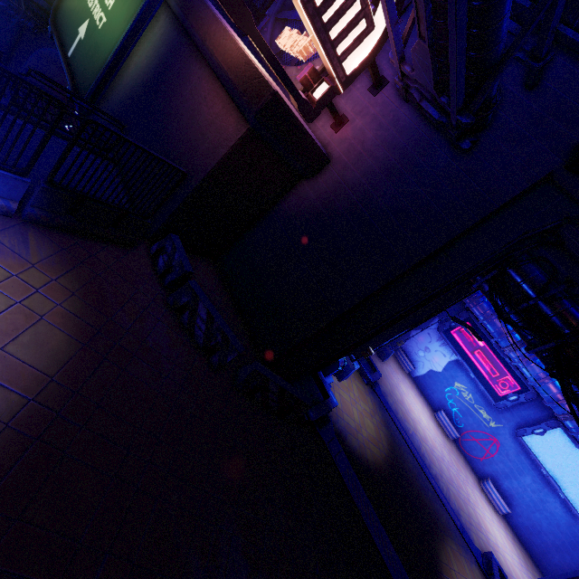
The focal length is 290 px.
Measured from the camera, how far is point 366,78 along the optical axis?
9.33 m

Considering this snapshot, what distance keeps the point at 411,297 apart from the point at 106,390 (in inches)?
305

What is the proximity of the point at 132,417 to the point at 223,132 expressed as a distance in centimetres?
733

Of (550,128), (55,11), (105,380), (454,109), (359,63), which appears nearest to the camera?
(105,380)

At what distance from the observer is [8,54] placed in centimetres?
1870

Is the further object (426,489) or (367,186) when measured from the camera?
(426,489)

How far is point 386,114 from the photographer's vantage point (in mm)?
8859

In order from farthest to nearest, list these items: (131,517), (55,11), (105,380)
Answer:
1. (55,11)
2. (105,380)
3. (131,517)

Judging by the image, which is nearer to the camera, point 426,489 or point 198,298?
point 198,298

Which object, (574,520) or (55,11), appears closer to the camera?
(55,11)

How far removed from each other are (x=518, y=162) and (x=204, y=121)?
8.41 metres

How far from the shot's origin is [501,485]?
894 inches

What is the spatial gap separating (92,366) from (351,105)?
10299 millimetres

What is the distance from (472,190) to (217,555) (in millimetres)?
9847

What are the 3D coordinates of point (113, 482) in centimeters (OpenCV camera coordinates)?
(-291, 319, 478)

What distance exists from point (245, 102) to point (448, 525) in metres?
19.1

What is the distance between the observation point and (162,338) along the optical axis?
7.32 metres

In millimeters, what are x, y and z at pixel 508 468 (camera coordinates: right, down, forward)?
(17146, 13964, 22625)

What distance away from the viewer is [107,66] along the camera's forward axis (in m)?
10.3

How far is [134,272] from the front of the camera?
7.93m

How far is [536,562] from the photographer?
837 inches

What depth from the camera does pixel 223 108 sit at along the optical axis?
8102 millimetres

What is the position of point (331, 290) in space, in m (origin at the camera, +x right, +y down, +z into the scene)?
(1.32, 0.04, 9.11)
